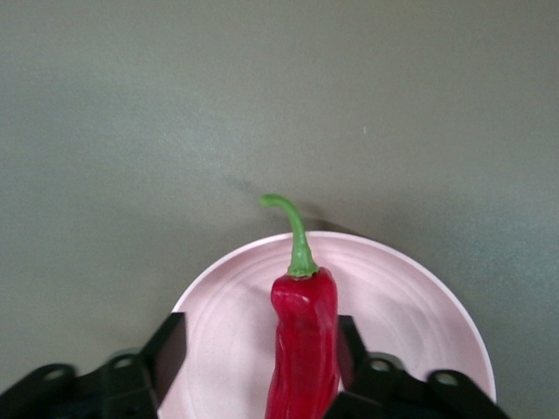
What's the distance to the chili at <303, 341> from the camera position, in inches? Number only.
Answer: 6.8
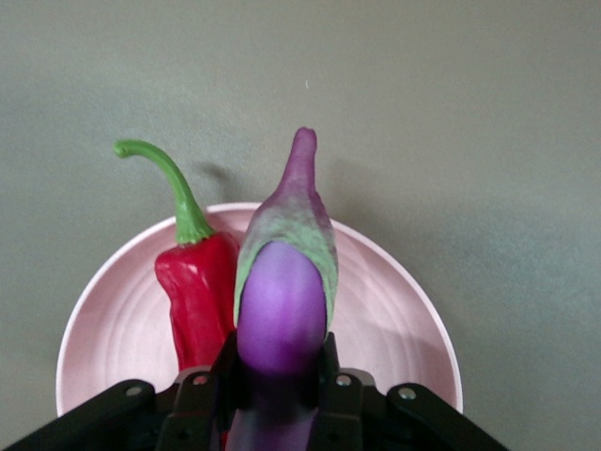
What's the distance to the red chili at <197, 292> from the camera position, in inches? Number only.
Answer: 6.1
